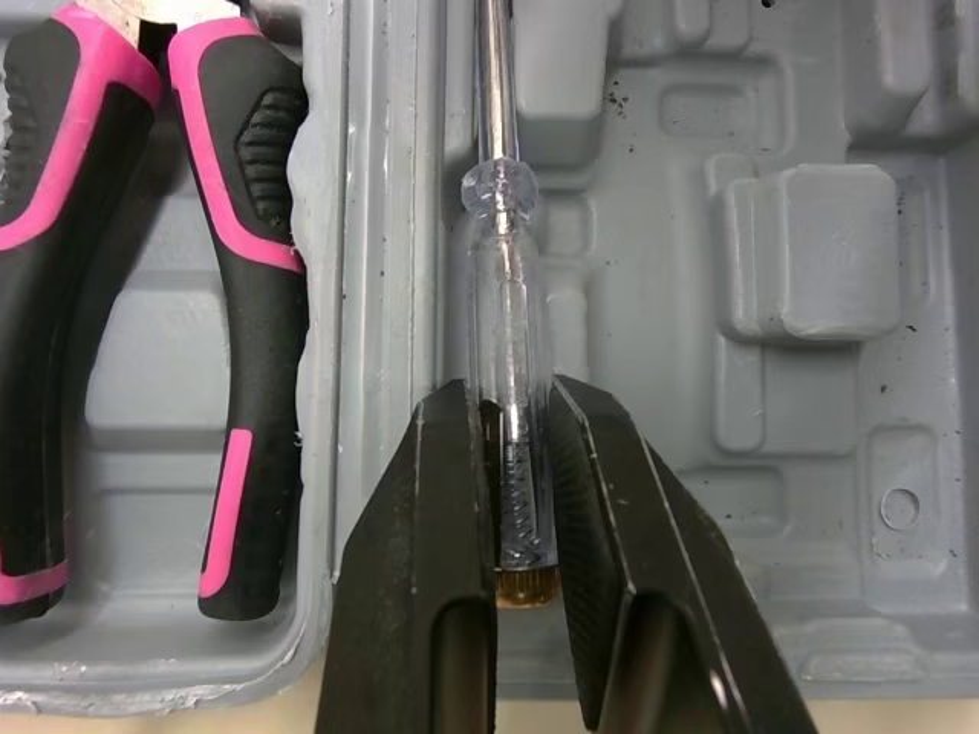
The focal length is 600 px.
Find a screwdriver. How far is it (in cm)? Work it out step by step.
Location: (500, 277)
Edge pixels: (467, 304), (547, 302)
Apparent span = √((547 - 467)² + (304 - 302)²) = 80 px
True span ≈ 1.4 cm
Depth = focal length · true span / apparent span = 600 · 1.4 / 80 = 10.5 cm
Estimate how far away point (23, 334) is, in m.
0.092
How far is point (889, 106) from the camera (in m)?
0.113
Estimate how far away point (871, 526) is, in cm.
11.2
